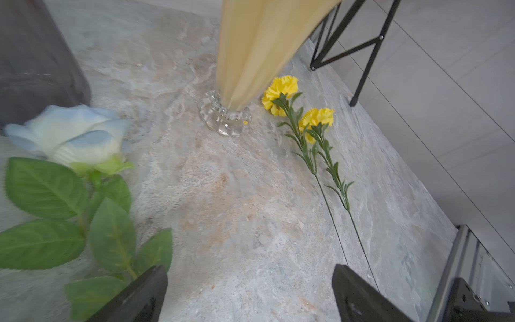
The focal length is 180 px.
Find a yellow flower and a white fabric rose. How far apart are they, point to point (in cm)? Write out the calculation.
Yellow flower: pixel (285, 85), depth ~ 32.8 cm
White fabric rose: pixel (77, 134), depth ~ 15.0 cm
Offset across the image ~ 23.6 cm
Depth offset = 32.8 - 15.0 = 17.8 cm
Total distance = sqrt(offset across the image**2 + depth offset**2) = sqrt(23.6**2 + 17.8**2) = 29.6 cm
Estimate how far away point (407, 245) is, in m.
0.342
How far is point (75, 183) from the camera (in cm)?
15.6
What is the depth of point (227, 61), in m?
0.203
